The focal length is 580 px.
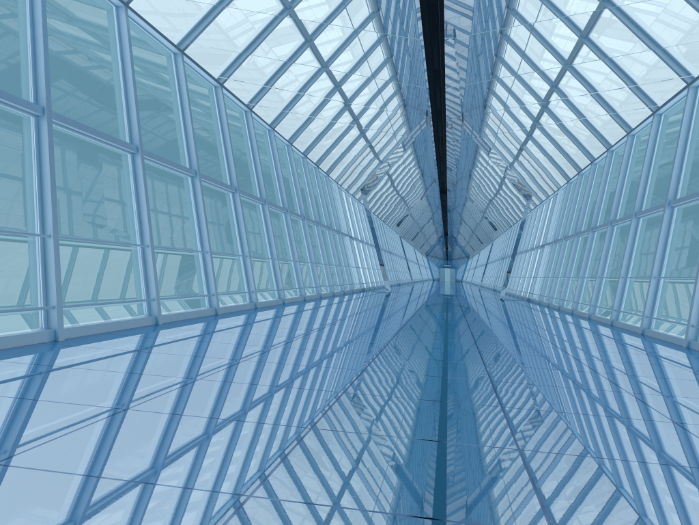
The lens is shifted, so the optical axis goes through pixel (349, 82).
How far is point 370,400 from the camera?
11.8ft

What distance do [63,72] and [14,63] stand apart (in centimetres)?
507

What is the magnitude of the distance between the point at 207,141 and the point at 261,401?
3254 centimetres

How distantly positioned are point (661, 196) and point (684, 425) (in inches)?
1040

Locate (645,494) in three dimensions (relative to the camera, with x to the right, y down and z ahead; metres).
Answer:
(1.14, 1.59, 2.23)

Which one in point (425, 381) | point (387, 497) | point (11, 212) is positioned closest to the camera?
point (387, 497)

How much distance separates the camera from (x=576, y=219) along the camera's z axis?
30.7m

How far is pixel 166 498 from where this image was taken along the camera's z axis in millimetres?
1949

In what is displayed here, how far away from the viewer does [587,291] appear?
25.2 m

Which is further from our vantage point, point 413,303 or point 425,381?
point 413,303

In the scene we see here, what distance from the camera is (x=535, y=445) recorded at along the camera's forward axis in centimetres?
282

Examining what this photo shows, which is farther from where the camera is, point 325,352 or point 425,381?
point 325,352

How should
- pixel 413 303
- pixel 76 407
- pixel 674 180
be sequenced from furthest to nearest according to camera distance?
pixel 413 303
pixel 674 180
pixel 76 407

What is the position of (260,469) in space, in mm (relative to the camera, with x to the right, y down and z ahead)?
(-350, 1523, 2273)

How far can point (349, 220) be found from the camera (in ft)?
84.0

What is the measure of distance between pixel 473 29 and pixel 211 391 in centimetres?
488

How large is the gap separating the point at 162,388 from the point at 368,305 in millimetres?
11161

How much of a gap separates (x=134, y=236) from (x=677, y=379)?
3413 cm

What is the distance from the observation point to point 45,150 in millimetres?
6062

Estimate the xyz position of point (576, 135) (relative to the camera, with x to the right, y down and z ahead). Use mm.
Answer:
(5520, 1300, 14055)

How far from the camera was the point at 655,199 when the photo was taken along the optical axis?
26.4m

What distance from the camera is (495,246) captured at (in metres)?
42.2

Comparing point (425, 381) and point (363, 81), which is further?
point (363, 81)
